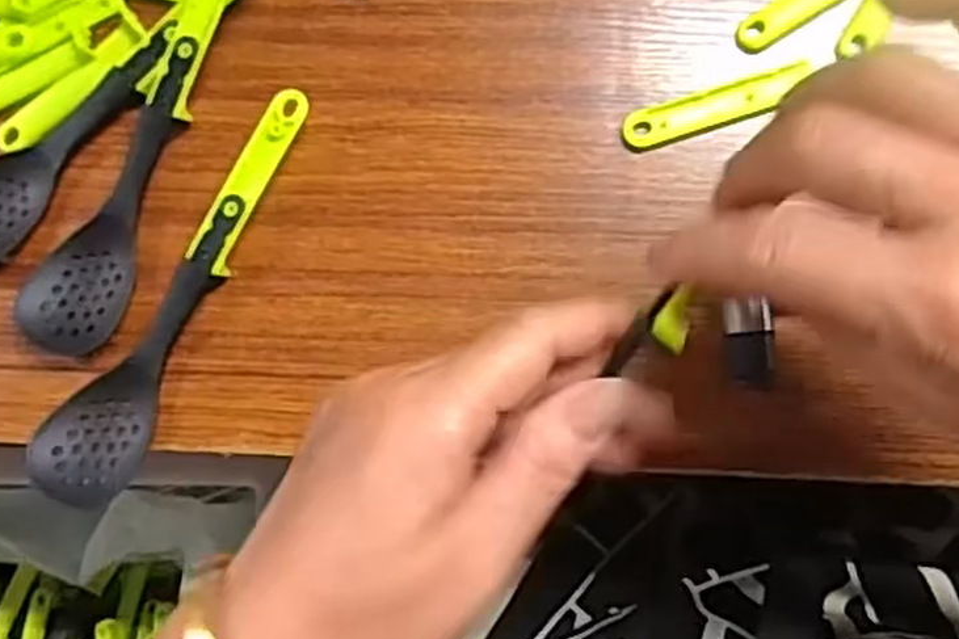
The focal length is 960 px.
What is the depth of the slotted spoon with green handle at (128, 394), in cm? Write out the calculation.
Endpoints: (309, 102), (35, 488)
Actual size: about 18.4 cm
Apparent size = sqrt((309 - 35)^2 + (488 - 102)^2) = 473 px
Depth = focal length * actual size / apparent size = 960 * 18.4 / 473 = 37.3 cm
